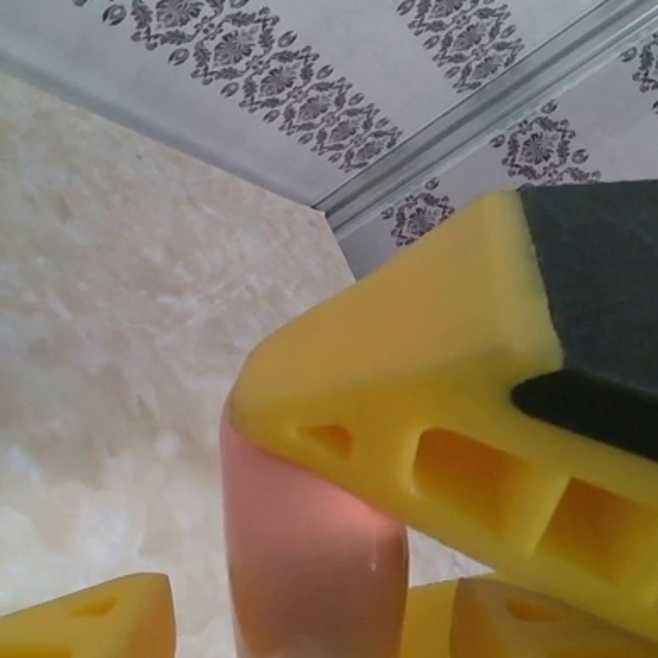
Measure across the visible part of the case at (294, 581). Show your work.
True span ≈ 2.1 cm
Endpoints: (231, 584), (408, 577)
Span in pixels = sqrt((408 - 231)^2 + (584 - 577)^2) = 177 px
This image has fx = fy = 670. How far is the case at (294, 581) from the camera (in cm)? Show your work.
Depth = focal length * true span / span in pixels = 670 * 2.1 / 177 = 7.9 cm
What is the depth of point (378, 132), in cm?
64.0
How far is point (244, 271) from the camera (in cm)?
46.8
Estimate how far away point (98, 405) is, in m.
0.29
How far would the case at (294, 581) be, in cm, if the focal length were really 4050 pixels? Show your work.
Depth = focal length * true span / span in pixels = 4050 * 2.1 / 177 = 48.1 cm
